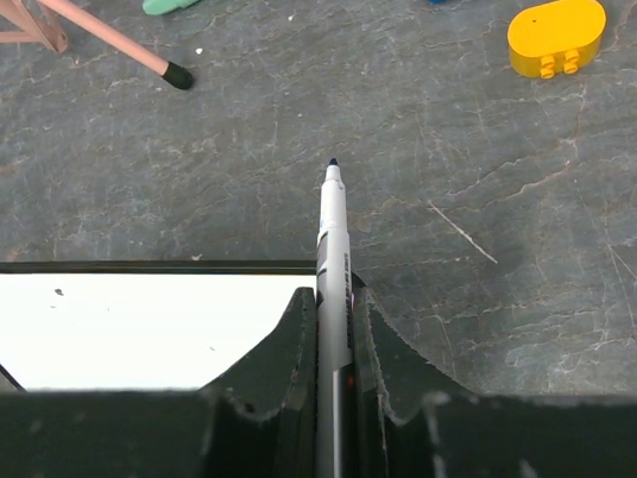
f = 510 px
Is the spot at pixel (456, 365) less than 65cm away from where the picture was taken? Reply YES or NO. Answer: YES
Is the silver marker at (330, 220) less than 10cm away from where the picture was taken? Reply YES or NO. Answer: NO
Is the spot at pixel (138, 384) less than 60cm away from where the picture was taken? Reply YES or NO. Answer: YES
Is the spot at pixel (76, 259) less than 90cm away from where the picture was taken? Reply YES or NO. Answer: YES
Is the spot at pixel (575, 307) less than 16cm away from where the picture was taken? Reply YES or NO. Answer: NO
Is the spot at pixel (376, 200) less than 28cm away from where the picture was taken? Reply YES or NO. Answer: NO
